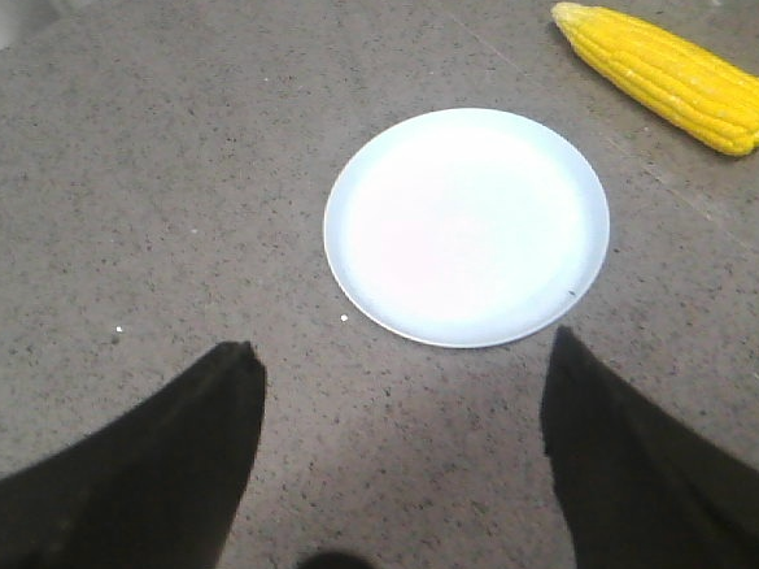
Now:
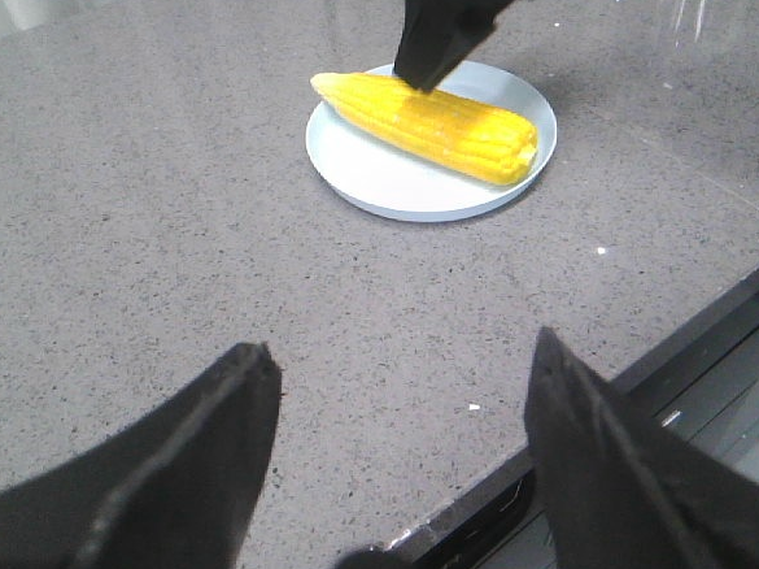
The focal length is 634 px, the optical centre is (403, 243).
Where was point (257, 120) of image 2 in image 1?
[266, 192]
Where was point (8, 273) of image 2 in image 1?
[23, 421]
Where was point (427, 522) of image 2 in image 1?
out of view
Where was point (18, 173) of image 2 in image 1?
[14, 277]
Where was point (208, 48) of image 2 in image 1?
[200, 80]
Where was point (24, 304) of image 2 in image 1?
hidden
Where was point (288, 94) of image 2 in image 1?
[297, 151]
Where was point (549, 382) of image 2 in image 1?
on the gripper
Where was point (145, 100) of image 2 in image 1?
[139, 164]
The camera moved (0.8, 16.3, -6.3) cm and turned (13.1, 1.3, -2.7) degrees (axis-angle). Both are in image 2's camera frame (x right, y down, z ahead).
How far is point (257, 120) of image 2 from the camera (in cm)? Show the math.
In image 1: (266, 192)
Lens distortion: small
With the camera's turn undone = (266, 192) rotated by (-13.1, -1.3, 2.7) degrees = (249, 331)
Disparity in y = 331 - 120 = 211 px
Pixels from centre = 331 - 243 = 88 px
Depth = (focal length * move down - pixels from centre * move ahead) / disparity = (634 * 16.3 - 88 * (-6.3)) / 211 = (10334.2 - (-554.4)) / 211 = 10888.6 / 211 = 51.6 cm
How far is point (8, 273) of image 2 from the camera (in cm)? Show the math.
In image 1: (23, 421)
Lens distortion: small
With the camera's turn undone = (23, 421) rotated by (-13.1, -1.3, 2.7) degrees = (-47, 574)
Disparity in y = 574 - 273 = 301 px
Pixels from centre = 574 - 243 = 331 px
Depth = (focal length * move down - pixels from centre * move ahead) / disparity = (634 * 16.3 - 331 * (-6.3)) / 301 = (10334.2 - (-2085.3)) / 301 = 12419.5 / 301 = 41.3 cm
